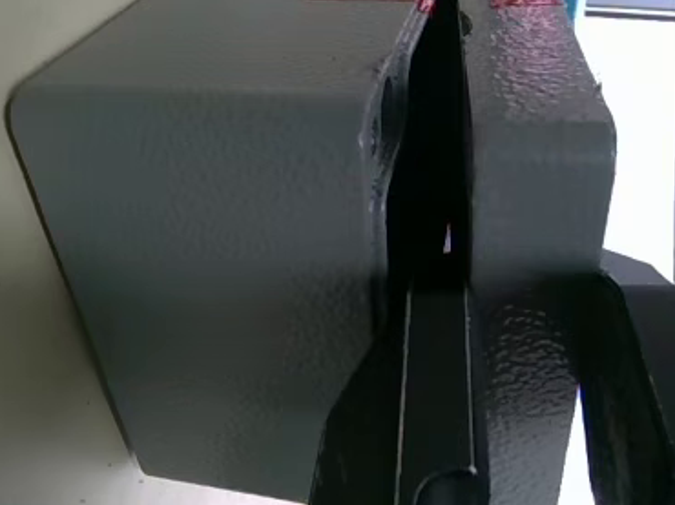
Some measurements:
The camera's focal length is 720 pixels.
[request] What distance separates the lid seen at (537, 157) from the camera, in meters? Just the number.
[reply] 0.078
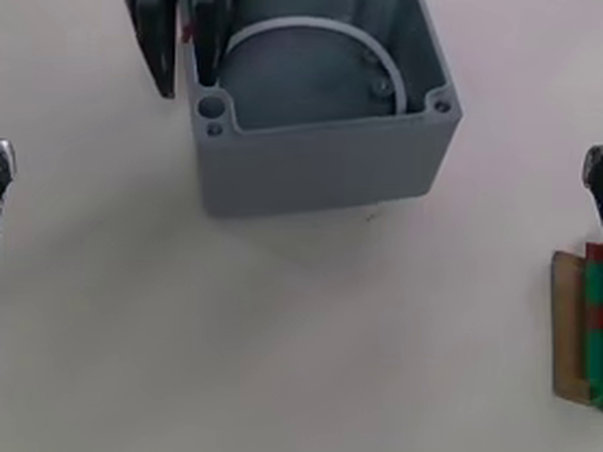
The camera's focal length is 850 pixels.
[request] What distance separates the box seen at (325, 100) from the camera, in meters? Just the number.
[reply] 0.226
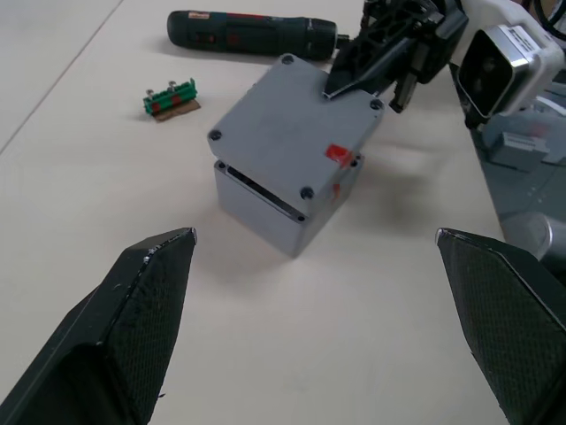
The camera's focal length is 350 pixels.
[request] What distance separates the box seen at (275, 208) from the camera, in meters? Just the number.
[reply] 0.198
